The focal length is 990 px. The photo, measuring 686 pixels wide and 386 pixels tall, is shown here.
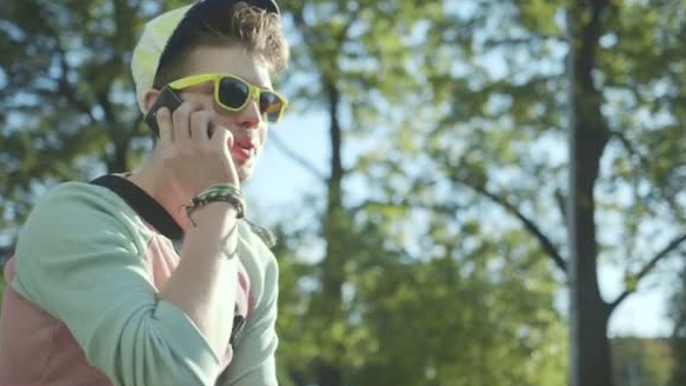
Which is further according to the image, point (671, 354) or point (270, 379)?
point (671, 354)

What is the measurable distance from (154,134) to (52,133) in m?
15.0

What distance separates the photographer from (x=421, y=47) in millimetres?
17137

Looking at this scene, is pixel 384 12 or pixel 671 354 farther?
pixel 671 354

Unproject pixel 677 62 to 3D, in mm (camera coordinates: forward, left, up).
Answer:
(13191, -4432, 1724)

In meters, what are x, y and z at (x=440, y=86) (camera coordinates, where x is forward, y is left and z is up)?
(15.01, -1.47, 1.61)

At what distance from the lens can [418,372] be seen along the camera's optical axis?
58.8 ft

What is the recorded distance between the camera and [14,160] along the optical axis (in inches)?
624

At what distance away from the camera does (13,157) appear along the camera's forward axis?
15864 millimetres

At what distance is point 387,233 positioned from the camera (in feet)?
54.1

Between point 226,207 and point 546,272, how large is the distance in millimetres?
14473

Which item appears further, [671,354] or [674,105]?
[671,354]

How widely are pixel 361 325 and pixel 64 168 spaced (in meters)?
5.64

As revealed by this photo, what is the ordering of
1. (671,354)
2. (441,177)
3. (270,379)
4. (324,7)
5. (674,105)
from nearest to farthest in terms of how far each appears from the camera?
(270,379), (674,105), (441,177), (324,7), (671,354)

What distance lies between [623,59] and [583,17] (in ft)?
2.77

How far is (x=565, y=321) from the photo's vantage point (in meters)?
16.0

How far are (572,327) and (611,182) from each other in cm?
218

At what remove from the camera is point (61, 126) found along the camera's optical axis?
1663 cm

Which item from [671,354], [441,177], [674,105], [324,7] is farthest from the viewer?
[671,354]

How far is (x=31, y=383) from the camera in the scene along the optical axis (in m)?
1.90

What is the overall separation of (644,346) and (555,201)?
48631 mm

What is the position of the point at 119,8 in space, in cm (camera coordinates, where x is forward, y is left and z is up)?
(1647, 371, 305)

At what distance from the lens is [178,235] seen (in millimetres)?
2125
